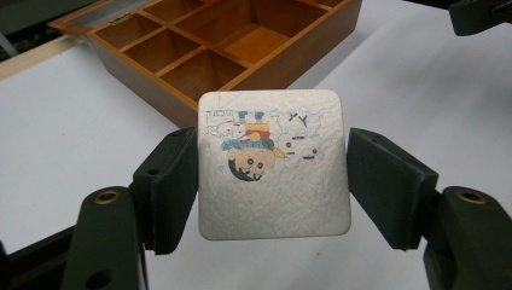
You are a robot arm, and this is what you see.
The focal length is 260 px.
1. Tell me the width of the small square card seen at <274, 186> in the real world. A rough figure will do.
Roughly 5 cm.
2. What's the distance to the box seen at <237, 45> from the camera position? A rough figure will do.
34 cm from the camera.
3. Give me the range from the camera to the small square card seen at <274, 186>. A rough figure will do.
About 9 cm.
